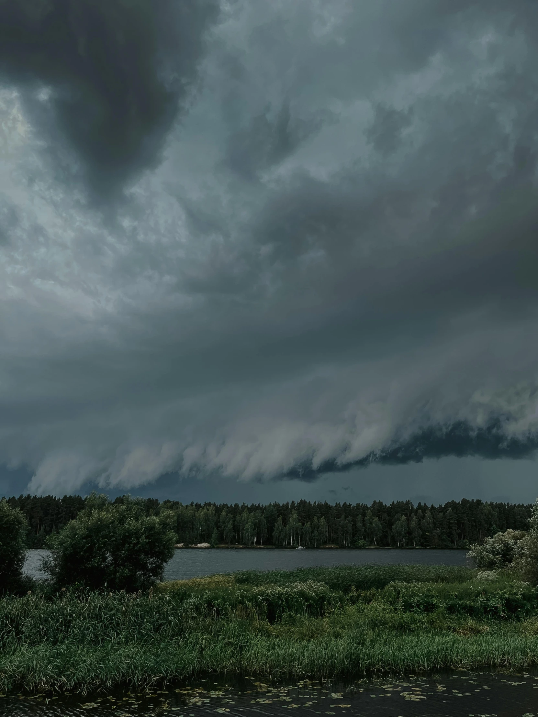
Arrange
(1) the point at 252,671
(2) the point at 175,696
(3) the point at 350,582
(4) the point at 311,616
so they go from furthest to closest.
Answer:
(3) the point at 350,582 > (4) the point at 311,616 > (1) the point at 252,671 > (2) the point at 175,696

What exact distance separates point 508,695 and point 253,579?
83.6 feet

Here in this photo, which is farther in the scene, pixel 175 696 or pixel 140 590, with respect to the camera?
pixel 140 590

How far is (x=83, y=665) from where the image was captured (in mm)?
15430

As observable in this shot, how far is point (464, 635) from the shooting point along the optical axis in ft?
74.2

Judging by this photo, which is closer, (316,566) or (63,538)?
(63,538)

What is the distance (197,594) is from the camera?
23766 mm

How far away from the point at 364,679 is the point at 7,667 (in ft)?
37.7

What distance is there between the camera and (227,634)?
1986 centimetres

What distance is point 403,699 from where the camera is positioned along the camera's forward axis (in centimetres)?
1421

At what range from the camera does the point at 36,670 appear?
600 inches

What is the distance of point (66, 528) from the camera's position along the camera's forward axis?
29.4 meters

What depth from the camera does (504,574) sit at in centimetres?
4103

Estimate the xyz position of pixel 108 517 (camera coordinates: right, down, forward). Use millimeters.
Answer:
(-9712, 9673, 29641)

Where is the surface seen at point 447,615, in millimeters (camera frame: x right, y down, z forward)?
(9256, 13310, 25281)

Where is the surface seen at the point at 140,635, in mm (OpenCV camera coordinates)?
(-5133, 11032, 19438)

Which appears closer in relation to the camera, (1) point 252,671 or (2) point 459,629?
(1) point 252,671

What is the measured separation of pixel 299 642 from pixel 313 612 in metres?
6.55

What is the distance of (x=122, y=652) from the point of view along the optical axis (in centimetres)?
1666

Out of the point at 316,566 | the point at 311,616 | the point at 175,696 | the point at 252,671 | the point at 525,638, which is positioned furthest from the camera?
the point at 316,566

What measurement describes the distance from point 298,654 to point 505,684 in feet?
22.3

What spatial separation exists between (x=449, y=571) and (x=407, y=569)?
426 centimetres

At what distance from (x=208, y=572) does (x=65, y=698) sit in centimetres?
5664
